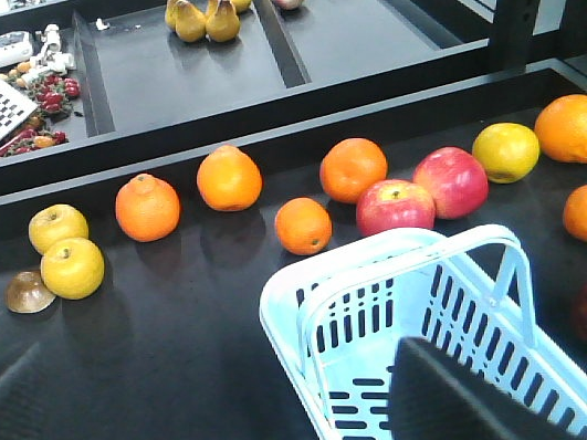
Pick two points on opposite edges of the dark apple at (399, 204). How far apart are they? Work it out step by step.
Real size: about 9.0 cm
Edge pixels: (356, 210), (433, 201)
Size in pixels = sqrt((433 - 356)^2 + (210 - 201)^2) = 78 px
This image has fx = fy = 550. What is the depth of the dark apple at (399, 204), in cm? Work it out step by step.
Depth = focal length * real size / size in pixels = 550 * 9.0 / 78 = 63.5 cm
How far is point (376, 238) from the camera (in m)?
0.529
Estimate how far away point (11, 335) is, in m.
0.710
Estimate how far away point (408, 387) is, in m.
0.103
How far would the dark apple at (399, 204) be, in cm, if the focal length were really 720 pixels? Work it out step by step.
Depth = focal length * real size / size in pixels = 720 * 9.0 / 78 = 83.1 cm
